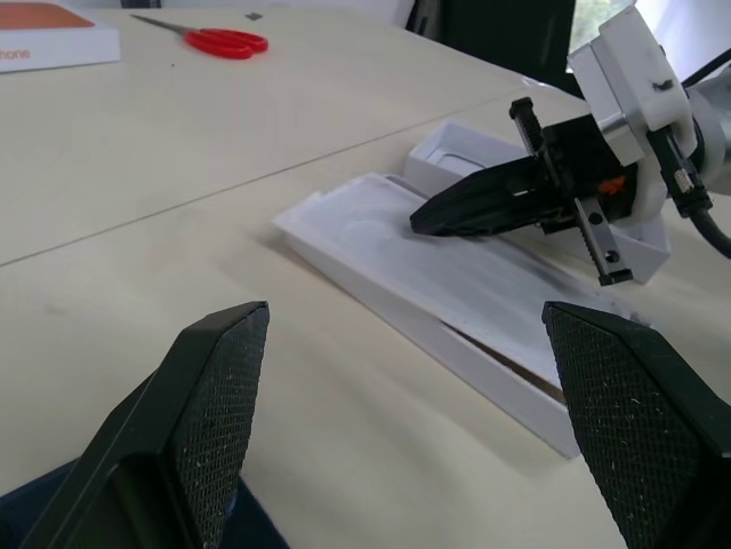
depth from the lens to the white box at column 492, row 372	0.193 m
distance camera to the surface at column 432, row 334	0.207 m
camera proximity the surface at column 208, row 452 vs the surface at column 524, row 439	the surface at column 208, row 452
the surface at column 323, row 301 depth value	0.230 m
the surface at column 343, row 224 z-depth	0.258 m
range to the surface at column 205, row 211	0.269 m
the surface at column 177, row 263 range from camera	0.232 m
